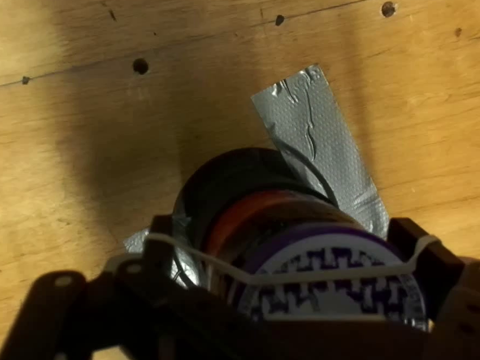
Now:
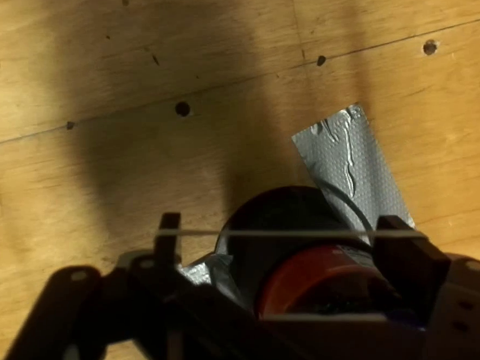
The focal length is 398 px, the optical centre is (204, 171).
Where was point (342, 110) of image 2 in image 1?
[301, 70]
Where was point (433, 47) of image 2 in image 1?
[392, 9]
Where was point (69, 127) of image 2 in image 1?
[24, 82]
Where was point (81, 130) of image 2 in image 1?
[37, 85]
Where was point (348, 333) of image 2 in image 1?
on the gripper
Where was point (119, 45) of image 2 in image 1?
out of view
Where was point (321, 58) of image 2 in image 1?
[280, 17]
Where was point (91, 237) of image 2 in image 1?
[46, 196]
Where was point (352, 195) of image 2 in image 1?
[313, 159]
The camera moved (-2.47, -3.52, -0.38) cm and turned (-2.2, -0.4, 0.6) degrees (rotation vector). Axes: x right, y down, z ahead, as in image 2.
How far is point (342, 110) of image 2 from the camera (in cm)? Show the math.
In image 1: (301, 70)
Lens distortion: small
With the camera's turn undone = (301, 70) rotated by (2.2, 0.4, -0.6) degrees = (304, 52)
Disparity in y = 52 − 110 = -58 px
Pixels from centre = 52 − 171 = -119 px
Depth = (focal length × move down − pixels from centre × move ahead) ÷ disparity = (398 × (-3.52) − (-119) × (-0.38)) ÷ (-58) = (-1400.96 − 45.22) ÷ (-58) = -1446.18 ÷ (-58) = 24.9 cm
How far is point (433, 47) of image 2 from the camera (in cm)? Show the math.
In image 1: (392, 9)
Lens distortion: small
With the camera's turn undone = (392, 9) rotated by (2.2, 0.4, -0.6) degrees = (397, -12)
Disparity in y = -12 − 47 = -59 px
Pixels from centre = -12 − 171 = -183 px
Depth = (focal length × move down − pixels from centre × move ahead) ÷ disparity = (398 × (-3.52) − (-183) × (-0.38)) ÷ (-59) = (-1400.96 − 69.54) ÷ (-59) = -1470.5 ÷ (-59) = 24.9 cm
